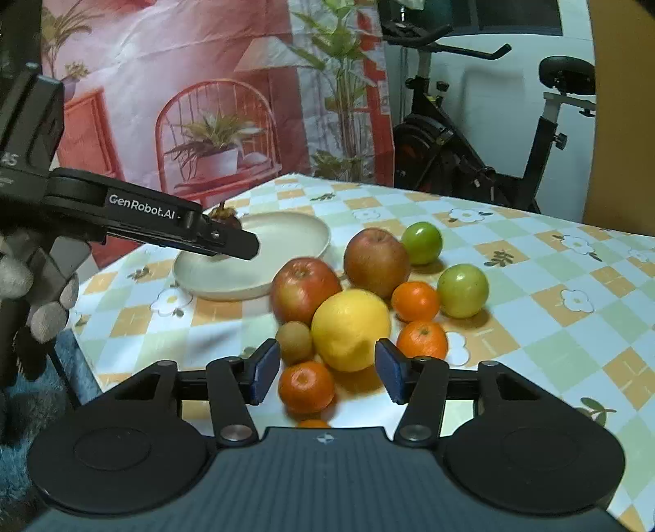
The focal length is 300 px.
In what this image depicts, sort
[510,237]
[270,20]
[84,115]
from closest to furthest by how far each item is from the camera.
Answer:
[510,237], [84,115], [270,20]

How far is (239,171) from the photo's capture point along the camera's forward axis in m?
0.976

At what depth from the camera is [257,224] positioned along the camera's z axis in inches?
17.16

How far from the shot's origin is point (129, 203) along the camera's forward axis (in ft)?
0.361

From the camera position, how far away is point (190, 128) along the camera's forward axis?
2.722 ft

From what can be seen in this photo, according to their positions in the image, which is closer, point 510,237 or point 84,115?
point 510,237

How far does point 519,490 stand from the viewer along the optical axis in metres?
0.034

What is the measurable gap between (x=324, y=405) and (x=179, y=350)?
151mm

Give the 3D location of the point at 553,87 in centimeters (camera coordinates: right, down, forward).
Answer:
(67.7, -54.0, 58.9)

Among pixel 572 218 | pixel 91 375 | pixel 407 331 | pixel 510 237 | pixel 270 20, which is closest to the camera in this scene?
pixel 407 331

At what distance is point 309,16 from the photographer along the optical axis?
812mm

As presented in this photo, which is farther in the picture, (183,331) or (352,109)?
(352,109)

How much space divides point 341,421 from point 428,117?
1.245 m

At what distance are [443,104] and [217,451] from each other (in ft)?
5.367

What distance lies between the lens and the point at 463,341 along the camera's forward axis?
22.6 centimetres

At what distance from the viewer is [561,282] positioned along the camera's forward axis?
26.1cm

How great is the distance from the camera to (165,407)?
62 mm

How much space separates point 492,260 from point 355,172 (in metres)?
0.948

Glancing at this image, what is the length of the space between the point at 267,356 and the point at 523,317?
0.775ft

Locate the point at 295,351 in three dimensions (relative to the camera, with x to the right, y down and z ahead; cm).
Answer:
(-2.0, 5.5, 20.4)

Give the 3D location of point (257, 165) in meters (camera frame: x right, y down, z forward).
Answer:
(-0.232, -0.361, 0.997)

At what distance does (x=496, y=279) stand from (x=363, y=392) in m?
0.190

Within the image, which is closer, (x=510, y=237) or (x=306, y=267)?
(x=306, y=267)
